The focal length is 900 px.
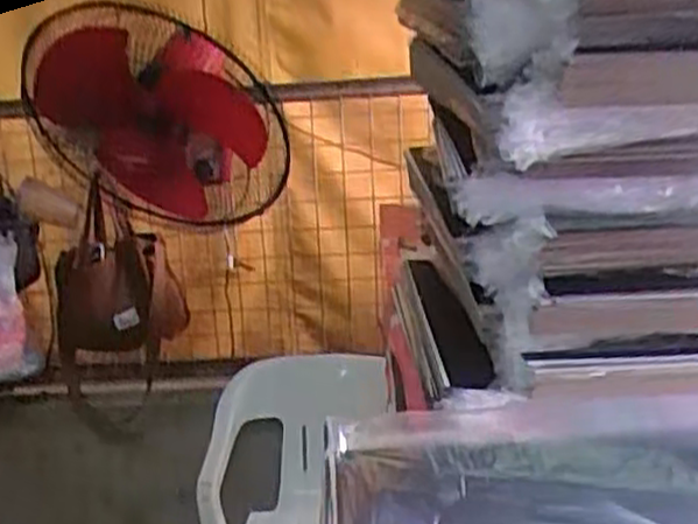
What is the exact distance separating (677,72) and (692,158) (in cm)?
9.5

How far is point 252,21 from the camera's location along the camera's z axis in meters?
2.454

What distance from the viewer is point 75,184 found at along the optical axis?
1746 millimetres

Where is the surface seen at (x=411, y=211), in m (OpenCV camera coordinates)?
(0.119, -0.095, 1.706)

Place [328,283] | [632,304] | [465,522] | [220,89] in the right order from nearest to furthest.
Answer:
[465,522], [632,304], [220,89], [328,283]

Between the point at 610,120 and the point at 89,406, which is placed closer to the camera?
the point at 610,120

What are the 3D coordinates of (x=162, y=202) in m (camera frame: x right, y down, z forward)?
(-0.339, -0.108, 1.614)

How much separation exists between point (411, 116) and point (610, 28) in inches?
40.82

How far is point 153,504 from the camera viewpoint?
193.1 centimetres

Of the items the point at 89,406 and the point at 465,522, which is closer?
the point at 465,522

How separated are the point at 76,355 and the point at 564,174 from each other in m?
1.407

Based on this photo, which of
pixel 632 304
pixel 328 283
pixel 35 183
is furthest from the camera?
pixel 328 283

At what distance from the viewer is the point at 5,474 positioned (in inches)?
78.39

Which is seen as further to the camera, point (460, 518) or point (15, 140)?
point (15, 140)

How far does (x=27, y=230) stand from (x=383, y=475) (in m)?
1.272

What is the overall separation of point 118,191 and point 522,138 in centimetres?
103.9

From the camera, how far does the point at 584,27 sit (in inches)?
29.37

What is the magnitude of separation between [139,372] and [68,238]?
12.99 inches

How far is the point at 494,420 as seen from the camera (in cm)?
89.5

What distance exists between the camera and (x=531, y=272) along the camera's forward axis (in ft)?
2.931

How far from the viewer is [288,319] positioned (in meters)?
2.147

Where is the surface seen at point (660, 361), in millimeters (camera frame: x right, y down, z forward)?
(308, 98, 909)

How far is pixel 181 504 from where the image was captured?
6.280 ft
